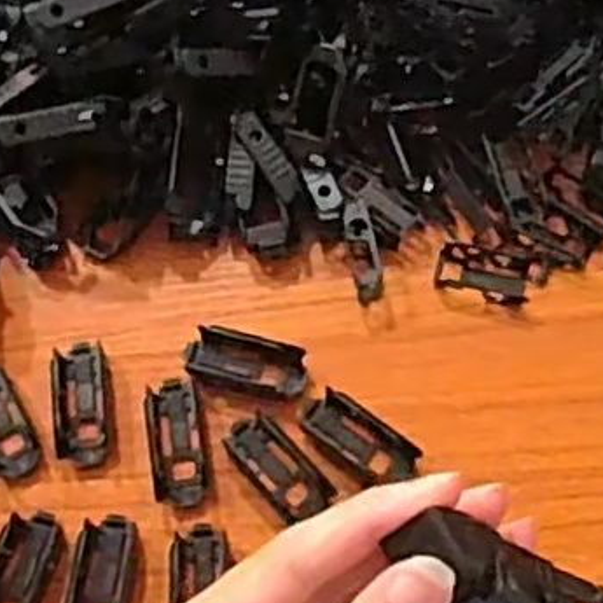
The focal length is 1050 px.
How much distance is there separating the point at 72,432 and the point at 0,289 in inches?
2.87

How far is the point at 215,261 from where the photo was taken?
1.505ft

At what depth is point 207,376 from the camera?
435 millimetres

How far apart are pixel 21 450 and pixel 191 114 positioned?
0.517ft

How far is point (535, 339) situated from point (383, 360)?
6.5cm

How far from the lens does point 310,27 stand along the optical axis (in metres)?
0.47

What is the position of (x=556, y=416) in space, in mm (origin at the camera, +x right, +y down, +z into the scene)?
(103, 46, 423)

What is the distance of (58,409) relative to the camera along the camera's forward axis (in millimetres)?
430

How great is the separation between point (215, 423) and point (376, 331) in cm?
7.6

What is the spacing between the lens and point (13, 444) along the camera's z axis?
1.414ft

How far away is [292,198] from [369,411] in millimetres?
96

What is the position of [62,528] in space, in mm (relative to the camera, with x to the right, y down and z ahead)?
(-91, 86, 412)

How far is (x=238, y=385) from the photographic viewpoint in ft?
1.42

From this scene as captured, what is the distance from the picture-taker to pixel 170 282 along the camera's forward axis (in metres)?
0.46

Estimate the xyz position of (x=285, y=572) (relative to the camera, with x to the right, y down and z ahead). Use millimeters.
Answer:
(-3, 61, 247)

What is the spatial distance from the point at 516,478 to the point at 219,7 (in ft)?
0.75

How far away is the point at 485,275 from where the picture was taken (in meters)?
0.45

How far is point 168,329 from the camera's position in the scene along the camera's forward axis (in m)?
0.45
